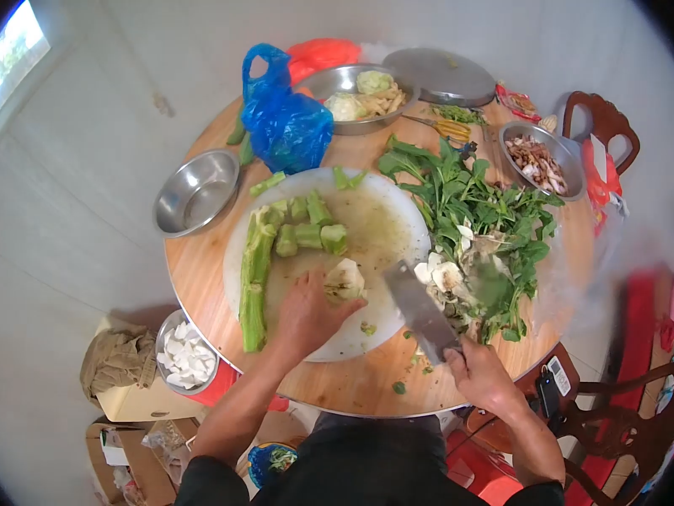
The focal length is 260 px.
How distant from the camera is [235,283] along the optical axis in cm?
49.0

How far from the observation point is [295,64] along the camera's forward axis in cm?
80.6

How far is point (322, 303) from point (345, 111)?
0.506m

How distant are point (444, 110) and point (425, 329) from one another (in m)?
0.657

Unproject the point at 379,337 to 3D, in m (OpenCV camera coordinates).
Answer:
(0.070, 0.139, 0.410)

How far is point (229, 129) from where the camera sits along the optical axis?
765 mm

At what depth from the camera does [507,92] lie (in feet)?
2.207

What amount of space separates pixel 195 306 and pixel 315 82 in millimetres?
695

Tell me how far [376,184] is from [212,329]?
0.472 m

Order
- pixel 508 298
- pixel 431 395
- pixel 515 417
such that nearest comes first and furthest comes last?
pixel 515 417 < pixel 431 395 < pixel 508 298

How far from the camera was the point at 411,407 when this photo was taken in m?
0.379

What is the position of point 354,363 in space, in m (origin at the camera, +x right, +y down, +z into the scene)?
(0.033, 0.195, 0.432)

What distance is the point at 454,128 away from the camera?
630mm

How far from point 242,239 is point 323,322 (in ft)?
0.964

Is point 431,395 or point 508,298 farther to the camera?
point 508,298

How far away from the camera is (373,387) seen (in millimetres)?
411

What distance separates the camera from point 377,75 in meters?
0.634

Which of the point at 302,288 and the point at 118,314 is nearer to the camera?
the point at 302,288

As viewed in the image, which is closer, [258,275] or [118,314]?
[258,275]

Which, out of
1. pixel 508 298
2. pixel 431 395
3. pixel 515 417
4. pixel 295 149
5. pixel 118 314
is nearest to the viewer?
pixel 515 417

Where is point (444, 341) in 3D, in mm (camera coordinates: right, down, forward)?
(165, 133, 353)

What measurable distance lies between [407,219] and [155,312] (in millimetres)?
940

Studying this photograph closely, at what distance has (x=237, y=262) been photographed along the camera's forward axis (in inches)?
19.87
